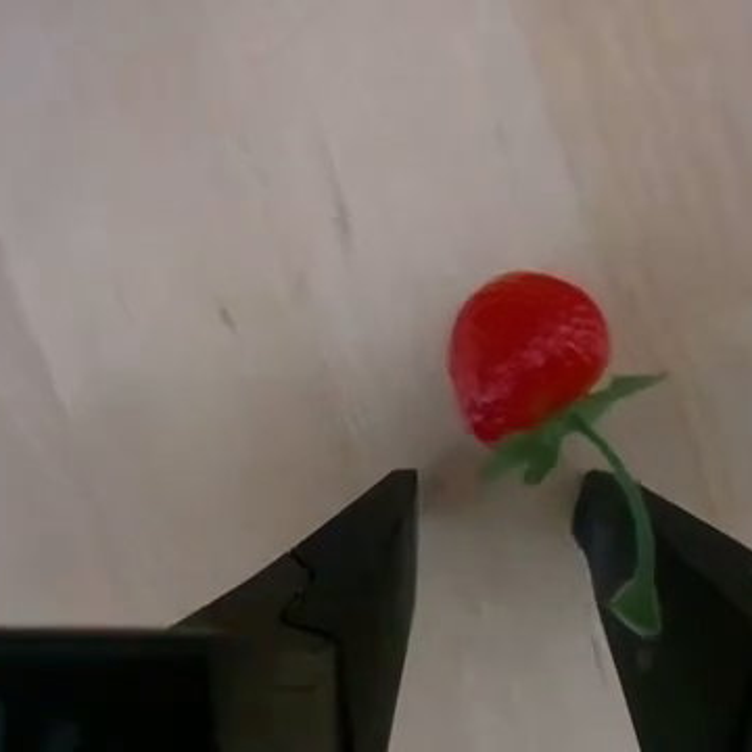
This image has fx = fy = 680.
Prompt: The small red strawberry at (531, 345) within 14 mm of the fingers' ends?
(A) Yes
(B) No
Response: B

